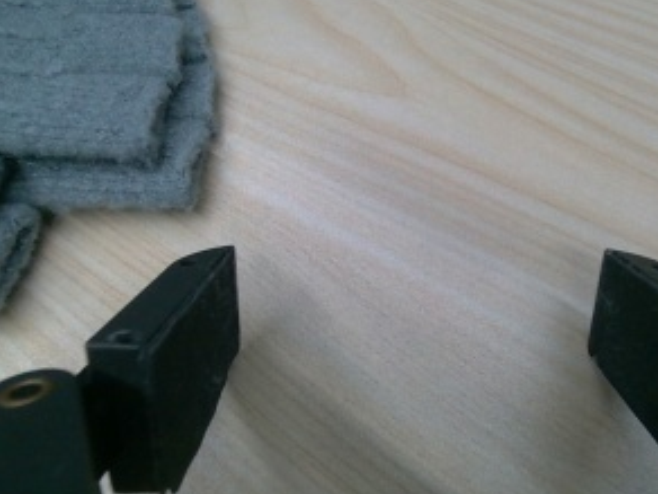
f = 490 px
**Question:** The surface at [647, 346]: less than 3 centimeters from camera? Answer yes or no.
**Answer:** no

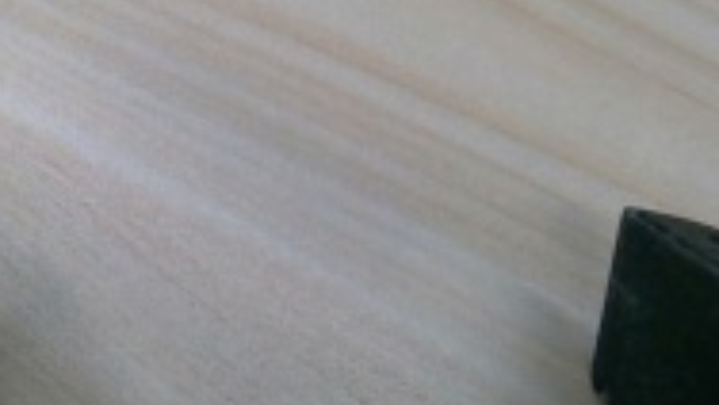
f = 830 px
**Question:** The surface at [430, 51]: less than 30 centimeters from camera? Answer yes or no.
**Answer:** yes

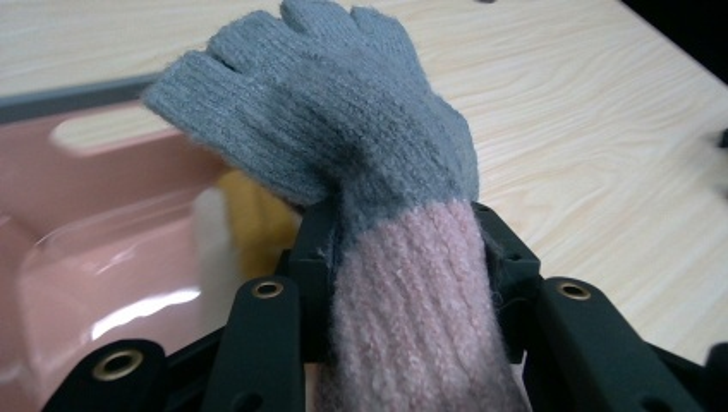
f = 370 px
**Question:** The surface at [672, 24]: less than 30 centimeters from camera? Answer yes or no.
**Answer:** no

